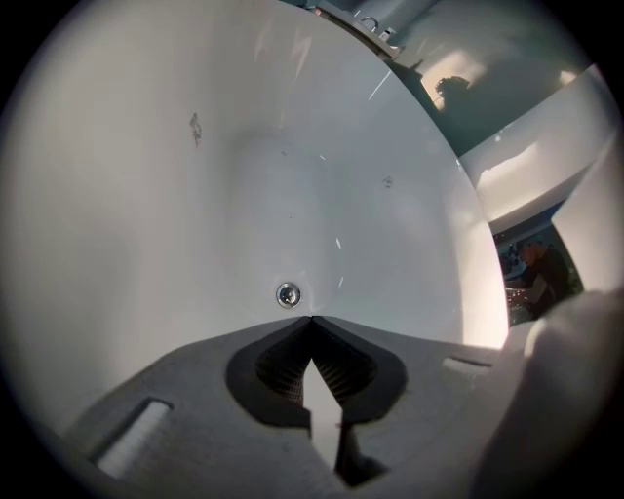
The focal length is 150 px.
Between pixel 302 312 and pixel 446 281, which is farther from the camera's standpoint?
pixel 302 312

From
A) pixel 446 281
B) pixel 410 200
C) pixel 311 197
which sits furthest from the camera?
pixel 311 197

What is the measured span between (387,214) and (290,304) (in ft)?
1.19

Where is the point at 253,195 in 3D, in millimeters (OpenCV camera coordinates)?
(-175, -159, 417)

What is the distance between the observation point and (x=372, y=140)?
40.0cm

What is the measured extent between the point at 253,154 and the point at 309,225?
11.69 inches

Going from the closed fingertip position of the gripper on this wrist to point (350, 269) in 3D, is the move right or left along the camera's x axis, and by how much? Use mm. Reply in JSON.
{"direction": "right", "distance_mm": 101}

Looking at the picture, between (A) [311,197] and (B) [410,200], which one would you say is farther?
(A) [311,197]

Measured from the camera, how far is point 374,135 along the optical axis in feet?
1.29

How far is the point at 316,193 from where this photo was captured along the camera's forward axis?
460 millimetres

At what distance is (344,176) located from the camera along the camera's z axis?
0.45 meters

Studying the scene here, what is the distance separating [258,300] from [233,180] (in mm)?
351

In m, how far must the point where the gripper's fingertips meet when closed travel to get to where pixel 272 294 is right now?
0.29

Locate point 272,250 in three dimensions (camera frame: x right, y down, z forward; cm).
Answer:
(-10.7, 0.9, 40.4)

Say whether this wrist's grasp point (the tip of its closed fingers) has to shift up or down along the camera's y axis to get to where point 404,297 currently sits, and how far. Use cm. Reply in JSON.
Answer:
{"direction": "down", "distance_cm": 6.6}

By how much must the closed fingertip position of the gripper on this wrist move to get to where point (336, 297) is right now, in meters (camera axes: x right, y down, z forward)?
(0.062, 0.081, 0.269)

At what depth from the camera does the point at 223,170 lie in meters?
0.36

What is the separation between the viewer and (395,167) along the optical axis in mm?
372

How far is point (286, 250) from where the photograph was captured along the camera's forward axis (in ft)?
1.35

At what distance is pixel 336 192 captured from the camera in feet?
1.48

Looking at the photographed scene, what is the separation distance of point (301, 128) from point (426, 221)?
0.49 meters

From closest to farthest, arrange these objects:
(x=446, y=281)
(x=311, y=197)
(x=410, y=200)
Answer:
(x=446, y=281) < (x=410, y=200) < (x=311, y=197)

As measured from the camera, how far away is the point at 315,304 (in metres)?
0.38

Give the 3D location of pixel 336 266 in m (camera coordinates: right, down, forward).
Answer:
(0.073, 0.054, 0.408)

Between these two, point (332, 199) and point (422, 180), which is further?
point (332, 199)

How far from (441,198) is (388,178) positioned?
15.9cm

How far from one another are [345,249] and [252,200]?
31.3 centimetres
